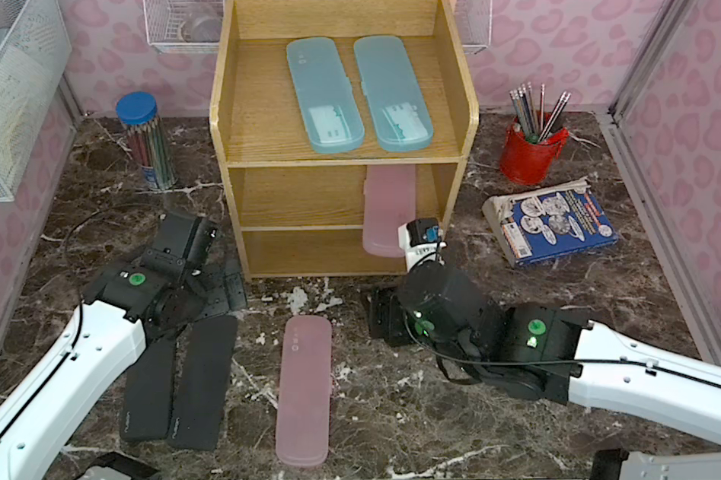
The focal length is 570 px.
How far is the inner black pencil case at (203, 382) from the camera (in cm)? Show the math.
Endpoints: (173, 380), (233, 384)
Real size ~ 9.3 cm
Size in the image = sqrt((233 - 173)**2 + (384 - 380)**2) = 60 px
Distance from the camera = focal length * real size / size in the image = 570 * 9.3 / 60 = 88.3 cm
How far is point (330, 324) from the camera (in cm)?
92.1
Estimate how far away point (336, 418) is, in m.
0.84
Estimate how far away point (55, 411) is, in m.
0.46
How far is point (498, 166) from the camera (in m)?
1.14
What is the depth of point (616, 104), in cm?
125.0
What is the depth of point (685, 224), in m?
1.08
